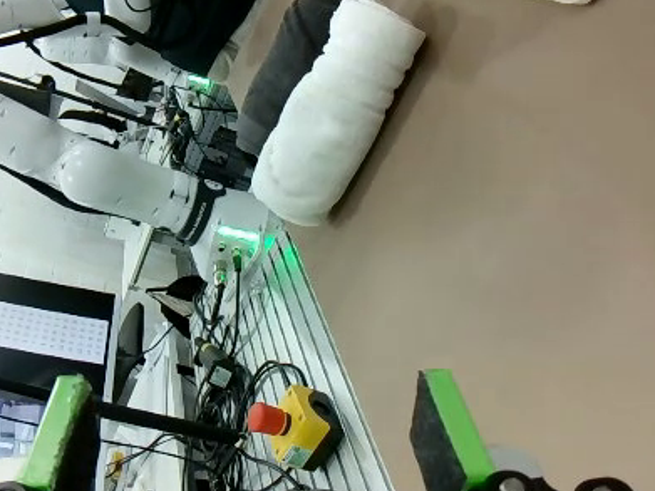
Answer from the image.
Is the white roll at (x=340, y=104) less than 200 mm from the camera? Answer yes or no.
no
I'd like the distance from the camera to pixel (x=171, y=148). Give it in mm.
Roughly 2457 mm.
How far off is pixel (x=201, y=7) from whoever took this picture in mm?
About 1214 mm.
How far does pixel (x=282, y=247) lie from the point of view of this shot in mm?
1043 mm or so.
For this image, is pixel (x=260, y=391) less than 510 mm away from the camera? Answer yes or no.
no
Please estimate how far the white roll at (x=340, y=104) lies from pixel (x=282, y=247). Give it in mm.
~558 mm
